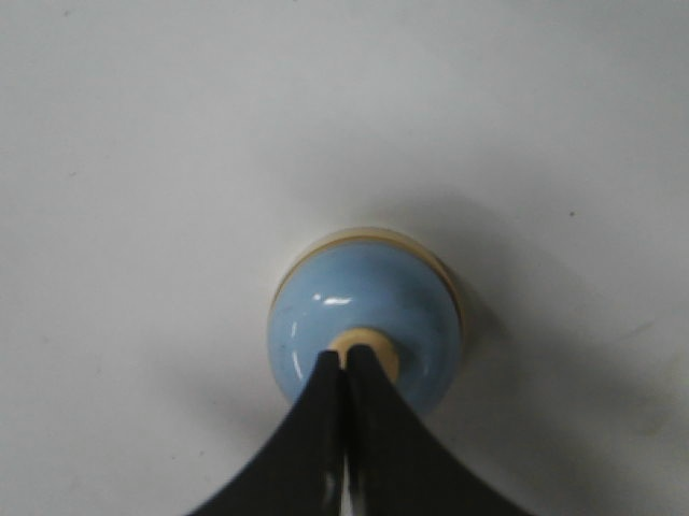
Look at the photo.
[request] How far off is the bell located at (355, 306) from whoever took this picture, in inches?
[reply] 5.8 inches.
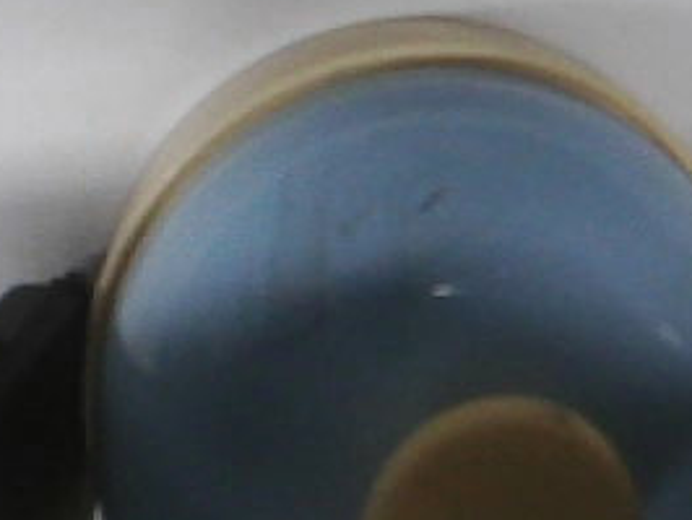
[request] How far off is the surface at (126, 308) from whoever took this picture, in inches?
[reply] 4.0 inches.
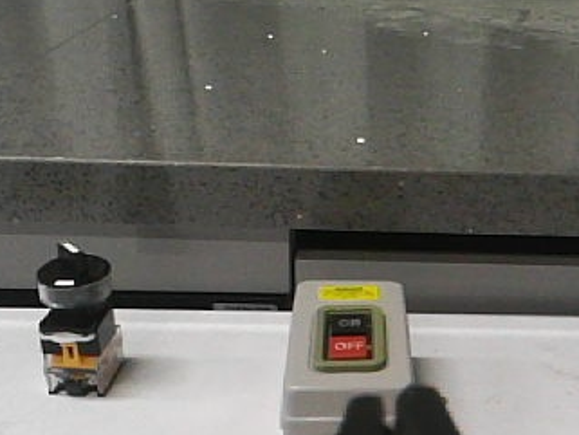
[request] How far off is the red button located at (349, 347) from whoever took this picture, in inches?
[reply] 16.0 inches.
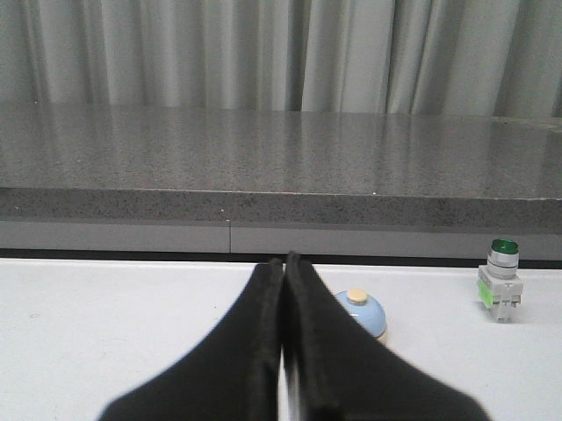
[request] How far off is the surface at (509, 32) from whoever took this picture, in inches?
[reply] 42.3 inches.
